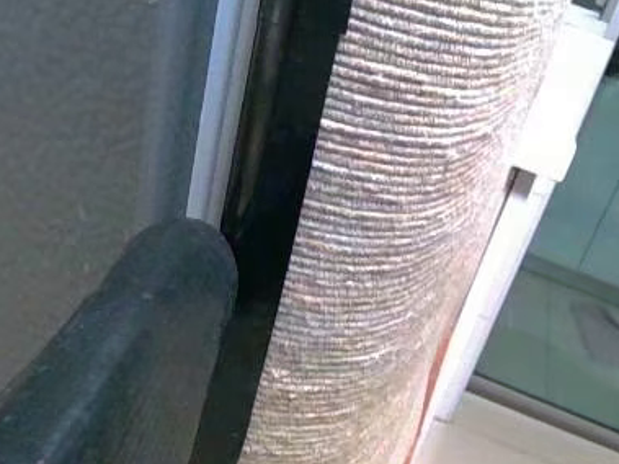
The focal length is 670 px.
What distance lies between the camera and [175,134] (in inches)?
4.57

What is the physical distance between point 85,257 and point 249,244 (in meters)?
0.040

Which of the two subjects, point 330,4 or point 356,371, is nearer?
point 330,4

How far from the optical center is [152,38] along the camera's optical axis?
109 mm

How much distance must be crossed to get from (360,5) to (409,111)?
0.058ft

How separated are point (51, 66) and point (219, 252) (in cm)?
4.6

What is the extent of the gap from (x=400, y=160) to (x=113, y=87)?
0.049 m

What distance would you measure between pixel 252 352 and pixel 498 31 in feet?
0.211

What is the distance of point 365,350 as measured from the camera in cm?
12.5

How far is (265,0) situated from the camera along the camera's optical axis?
0.092 meters

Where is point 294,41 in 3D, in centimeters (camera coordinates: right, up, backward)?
(-0.2, 2.6, -9.3)

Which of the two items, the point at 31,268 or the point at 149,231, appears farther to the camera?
the point at 31,268

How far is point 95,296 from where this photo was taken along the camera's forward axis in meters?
0.079

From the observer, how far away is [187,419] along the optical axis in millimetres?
84

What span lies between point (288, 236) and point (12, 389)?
0.157 feet

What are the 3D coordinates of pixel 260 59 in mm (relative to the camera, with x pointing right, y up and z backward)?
(-7, 24, -96)

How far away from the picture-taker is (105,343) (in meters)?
0.068

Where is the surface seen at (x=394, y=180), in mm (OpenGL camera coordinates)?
(14, 8, -105)

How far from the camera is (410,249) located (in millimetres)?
116

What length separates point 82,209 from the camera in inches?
4.92
